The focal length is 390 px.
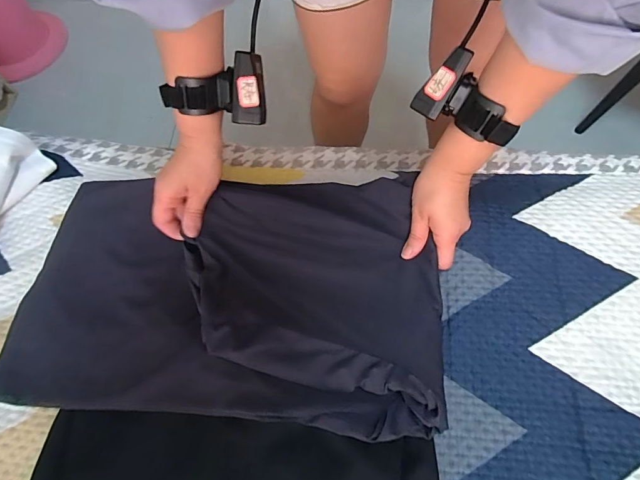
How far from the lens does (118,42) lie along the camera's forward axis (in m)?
1.586

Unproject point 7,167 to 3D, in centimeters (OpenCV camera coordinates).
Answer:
(-38.5, -9.0, 46.5)

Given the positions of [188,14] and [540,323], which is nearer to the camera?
[188,14]

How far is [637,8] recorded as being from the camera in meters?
0.244

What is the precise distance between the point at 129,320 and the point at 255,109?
248 mm

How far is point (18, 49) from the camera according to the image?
1.287m

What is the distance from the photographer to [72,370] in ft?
1.233

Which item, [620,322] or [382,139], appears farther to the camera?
[382,139]

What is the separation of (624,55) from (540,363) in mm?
278

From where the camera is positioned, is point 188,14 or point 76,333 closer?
point 188,14

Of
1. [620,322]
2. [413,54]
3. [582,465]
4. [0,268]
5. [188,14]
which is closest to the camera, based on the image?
[188,14]

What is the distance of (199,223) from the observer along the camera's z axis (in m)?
0.426

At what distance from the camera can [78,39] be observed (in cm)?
148.0

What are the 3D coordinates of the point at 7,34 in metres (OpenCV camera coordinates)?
(-1.065, -0.703, 1.258)

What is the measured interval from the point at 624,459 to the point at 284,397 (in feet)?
0.985

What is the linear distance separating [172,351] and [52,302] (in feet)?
0.506

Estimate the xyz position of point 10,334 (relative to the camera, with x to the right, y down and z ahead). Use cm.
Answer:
(-31.6, 9.5, 39.8)

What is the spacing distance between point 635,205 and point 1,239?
752mm

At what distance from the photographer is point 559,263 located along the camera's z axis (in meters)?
0.424

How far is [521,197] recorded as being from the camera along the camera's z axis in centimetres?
46.6

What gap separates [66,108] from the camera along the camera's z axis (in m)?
1.422

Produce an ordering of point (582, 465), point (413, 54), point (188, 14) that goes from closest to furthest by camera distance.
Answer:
1. point (188, 14)
2. point (582, 465)
3. point (413, 54)

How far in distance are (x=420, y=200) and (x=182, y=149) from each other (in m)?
0.253
